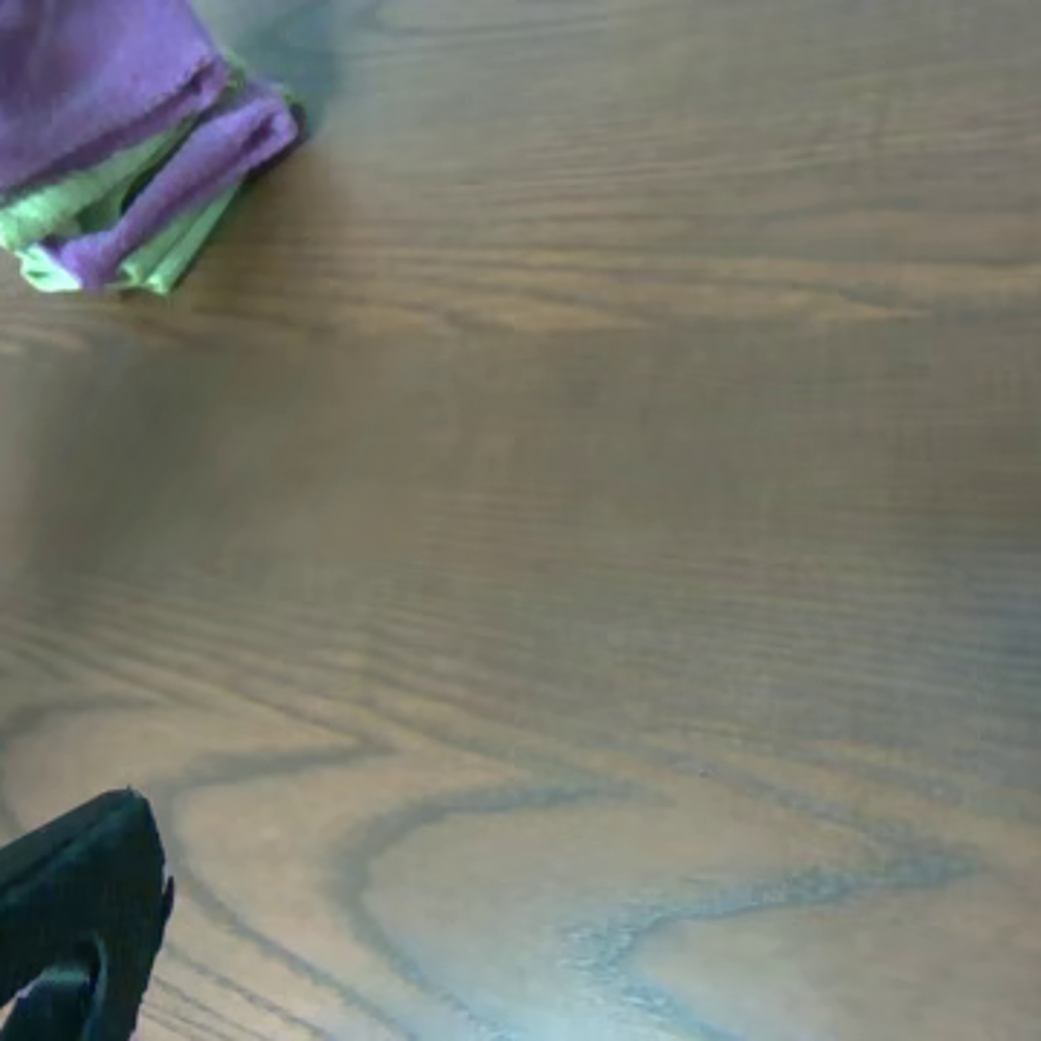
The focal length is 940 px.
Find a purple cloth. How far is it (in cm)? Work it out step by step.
Location: (244, 134)
Edges: (69, 272), (285, 102)
Size in pixels = √((285 - 69)² + (272 - 102)²) = 275 px
True size ≈ 14.7 cm
Distance from the camera = focal length × true size / size in pixels = 940 × 14.7 / 275 = 50.2 cm
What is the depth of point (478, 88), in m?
0.491
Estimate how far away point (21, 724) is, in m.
0.408
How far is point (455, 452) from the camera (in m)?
0.382
